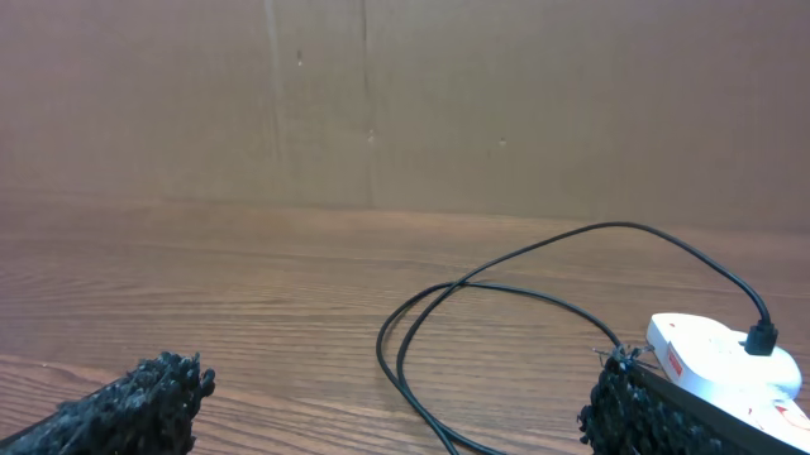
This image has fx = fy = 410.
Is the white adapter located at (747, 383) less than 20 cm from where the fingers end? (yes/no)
no
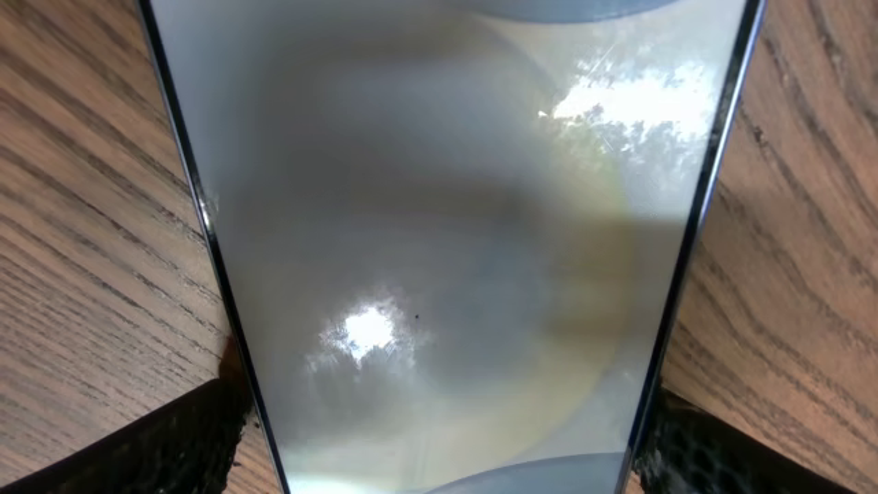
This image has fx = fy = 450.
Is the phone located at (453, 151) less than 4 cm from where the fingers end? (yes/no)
no
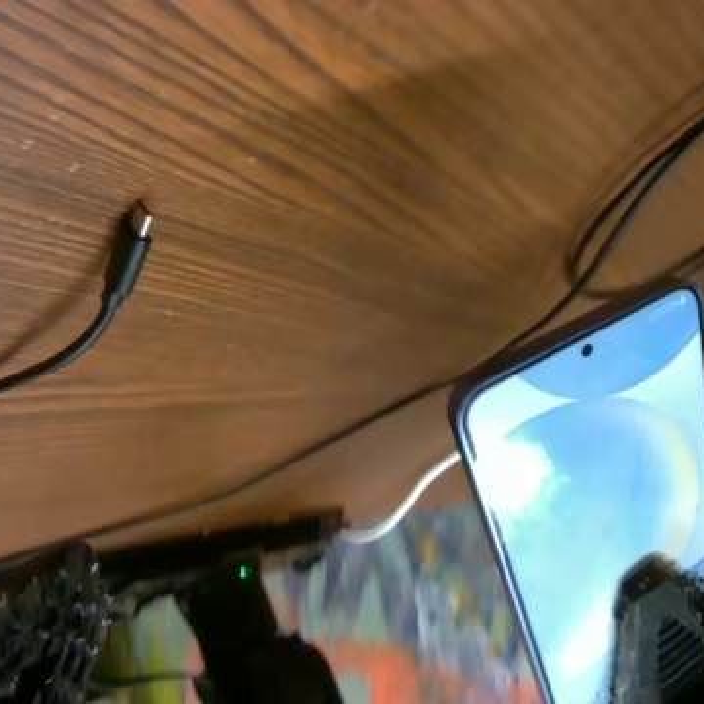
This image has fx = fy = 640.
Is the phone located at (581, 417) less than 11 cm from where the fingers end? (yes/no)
yes
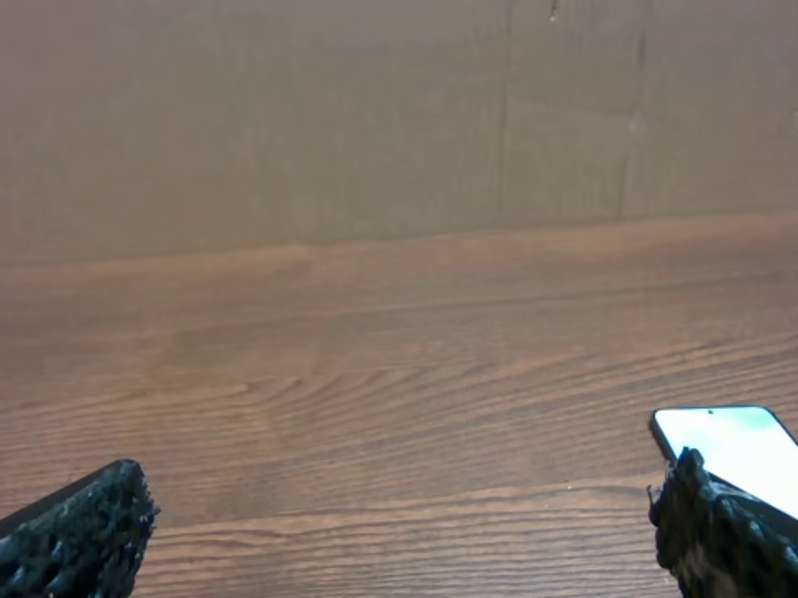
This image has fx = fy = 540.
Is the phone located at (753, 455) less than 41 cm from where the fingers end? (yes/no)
yes
